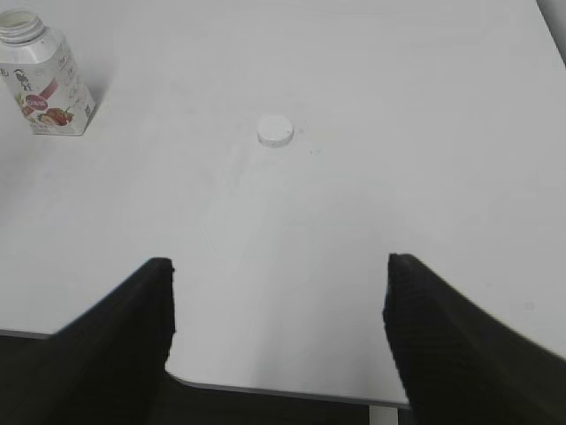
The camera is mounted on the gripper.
Q1. Is it a move to the right to line the TCP up with the bottle?
A1. No.

Q2. how far is the cap away from the gripper tips
Report lengths in millimeters. Digits only.
A2. 346

Q3. How far must the end effector move forward until its tips are level with the bottle, in millimeters? Digits only.
A3. 321

